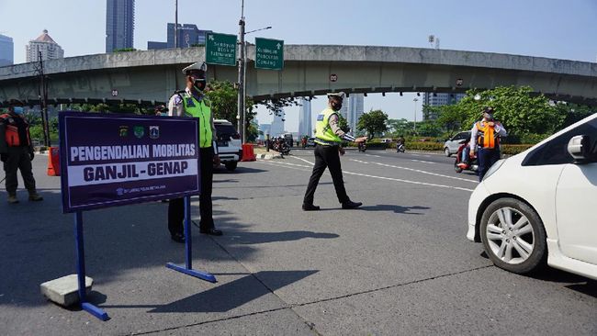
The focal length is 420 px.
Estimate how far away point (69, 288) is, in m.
2.961
